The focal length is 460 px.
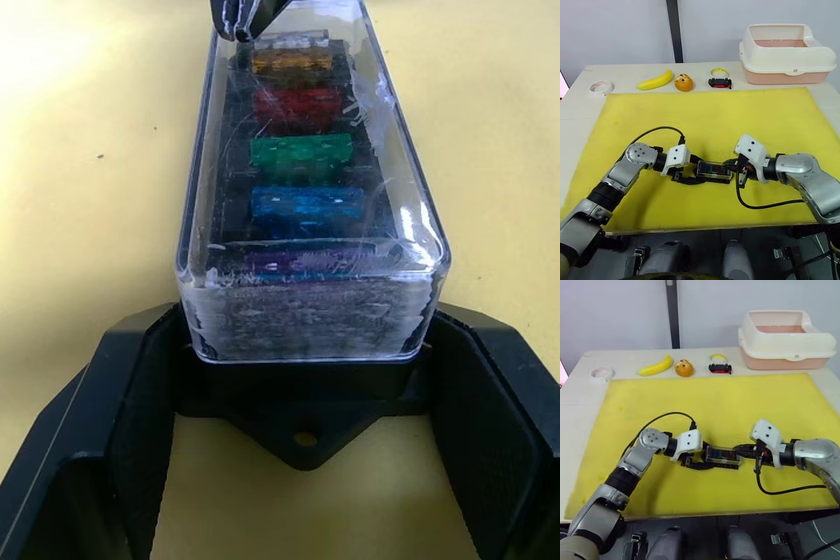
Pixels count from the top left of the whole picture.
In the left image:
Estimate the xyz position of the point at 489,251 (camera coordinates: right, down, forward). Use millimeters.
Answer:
(50, -7, 113)

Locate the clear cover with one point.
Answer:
(312, 152)

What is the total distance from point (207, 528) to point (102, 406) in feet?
0.120

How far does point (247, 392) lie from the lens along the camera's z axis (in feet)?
0.261

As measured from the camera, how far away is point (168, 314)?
8.1 cm

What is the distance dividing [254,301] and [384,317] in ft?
0.063

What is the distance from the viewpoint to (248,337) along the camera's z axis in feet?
0.233

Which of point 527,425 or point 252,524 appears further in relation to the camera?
point 252,524

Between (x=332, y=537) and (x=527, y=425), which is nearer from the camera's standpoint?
(x=527, y=425)

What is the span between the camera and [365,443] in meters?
0.088

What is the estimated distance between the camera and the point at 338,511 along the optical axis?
0.084m

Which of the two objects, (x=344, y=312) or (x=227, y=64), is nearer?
(x=344, y=312)

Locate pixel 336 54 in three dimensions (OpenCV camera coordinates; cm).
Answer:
(1.3, -5.2, 10.7)

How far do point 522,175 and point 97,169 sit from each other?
0.397ft

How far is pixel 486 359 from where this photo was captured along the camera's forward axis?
68mm

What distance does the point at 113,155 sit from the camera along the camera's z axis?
0.140m

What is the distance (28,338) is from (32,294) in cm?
1.3

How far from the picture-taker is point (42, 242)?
0.122 meters
